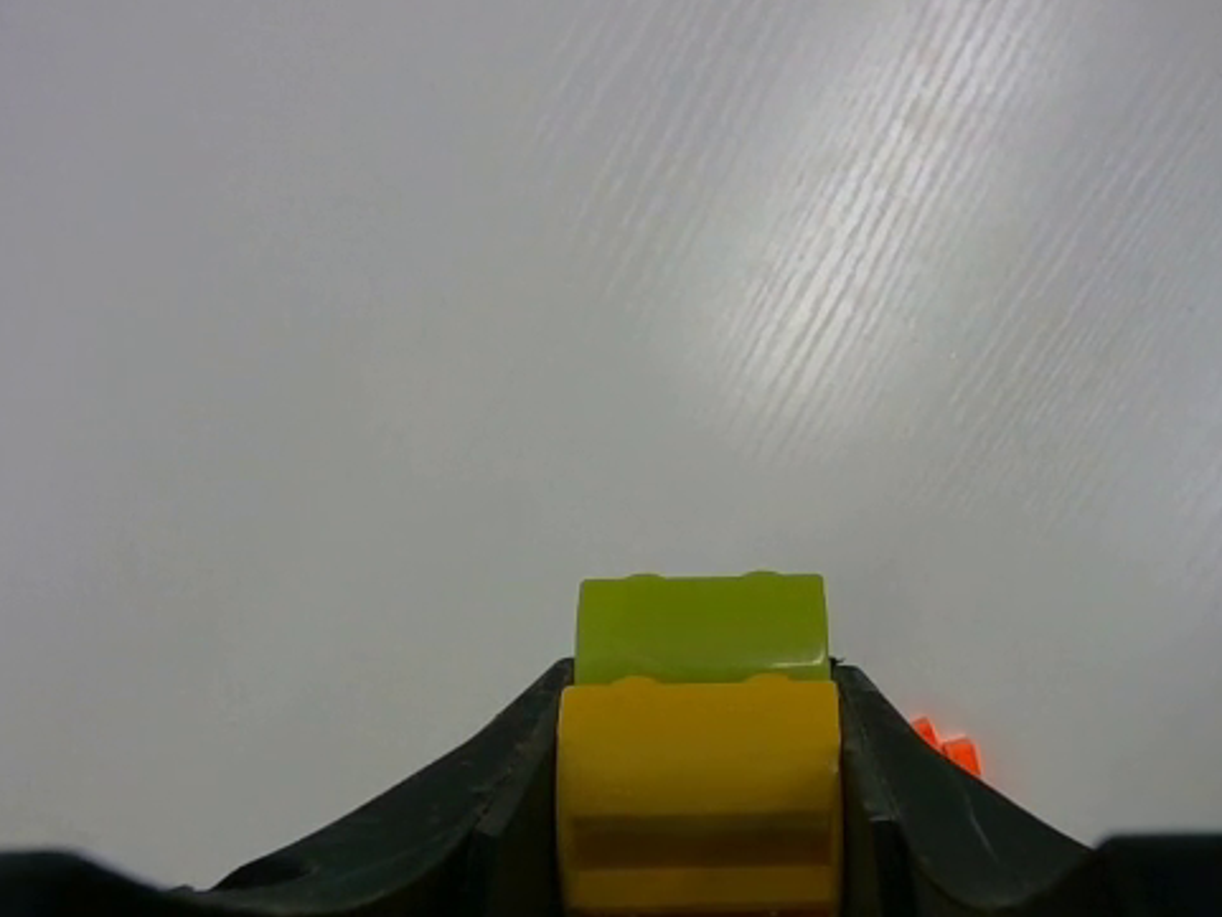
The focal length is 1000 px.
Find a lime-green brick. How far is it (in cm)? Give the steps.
Position in the image: (699, 636)
Edge pixels: (577, 630), (825, 625)
Span in the image = sqrt((825 - 577)**2 + (630 - 625)**2) = 248 px
Actual span ~ 3.1 cm
Distance from the camera = focal length * actual span / span in the image = 1000 * 3.1 / 248 = 12.5 cm
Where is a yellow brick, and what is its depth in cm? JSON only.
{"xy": [694, 816], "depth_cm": 10.8}
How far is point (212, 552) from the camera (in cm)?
28.9
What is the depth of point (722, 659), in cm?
12.1
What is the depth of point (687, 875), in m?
0.110
